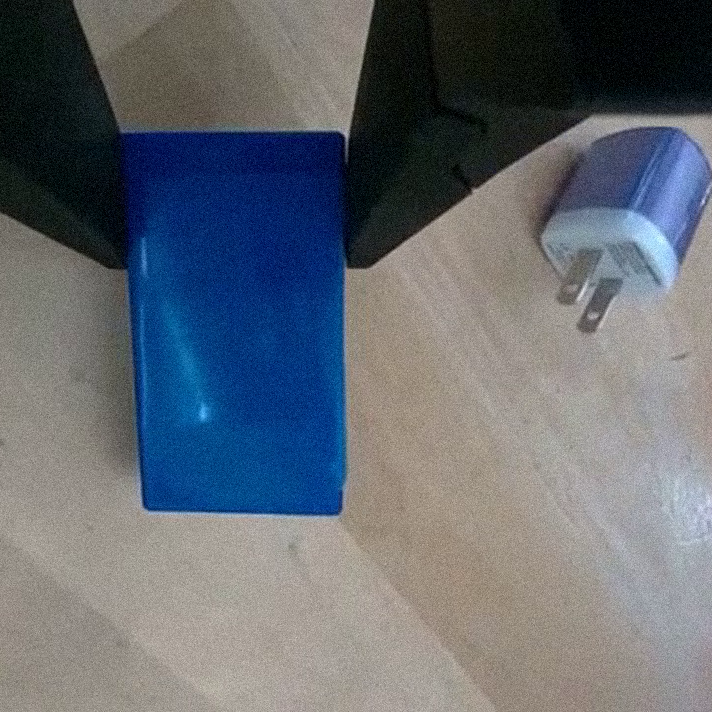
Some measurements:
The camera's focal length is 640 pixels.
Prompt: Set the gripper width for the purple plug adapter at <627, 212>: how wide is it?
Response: Approximately 3.4 cm.

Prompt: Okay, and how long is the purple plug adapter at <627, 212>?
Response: Approximately 5.0 cm.

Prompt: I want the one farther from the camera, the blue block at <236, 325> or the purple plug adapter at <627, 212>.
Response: The purple plug adapter.

